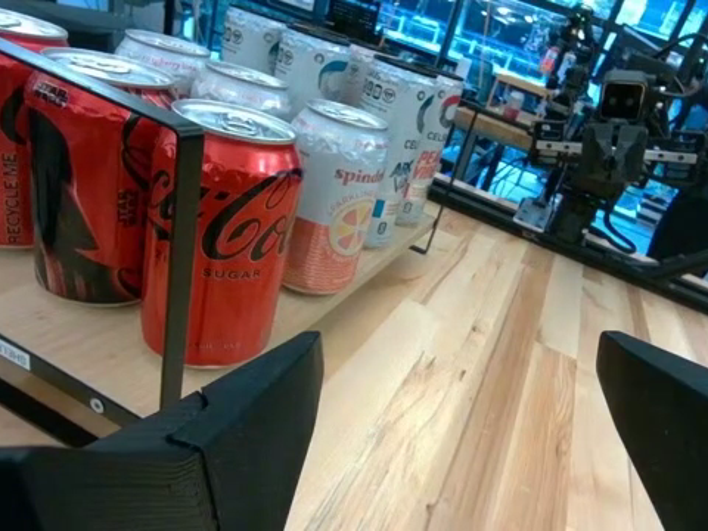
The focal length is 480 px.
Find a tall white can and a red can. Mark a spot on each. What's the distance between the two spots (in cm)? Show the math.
Tall white can: pixel (313, 58), depth: about 37.5 cm
Red can: pixel (251, 177), depth: about 19.9 cm
Gap across the image: about 12.9 cm
Depth gap = 37.5 - 19.9 = 17.6 cm
Total distance = sqrt(gap across the image^2 + depth gap^2) = sqrt(12.9^2 + 17.6^2) = 21.8 cm
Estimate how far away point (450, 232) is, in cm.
68.1
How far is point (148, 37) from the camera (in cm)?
31.7
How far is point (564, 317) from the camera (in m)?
0.55
